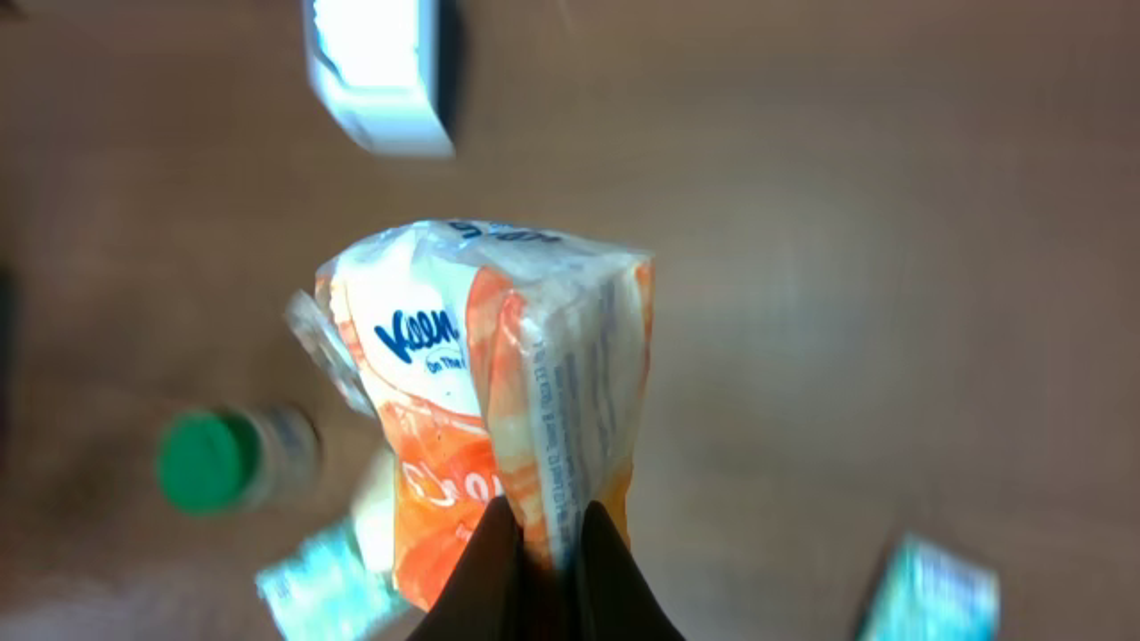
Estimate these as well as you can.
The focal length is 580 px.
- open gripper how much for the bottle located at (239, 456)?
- about 2.5in
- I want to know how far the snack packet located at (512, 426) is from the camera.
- about 2.8in
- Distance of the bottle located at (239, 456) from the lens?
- about 14.7in
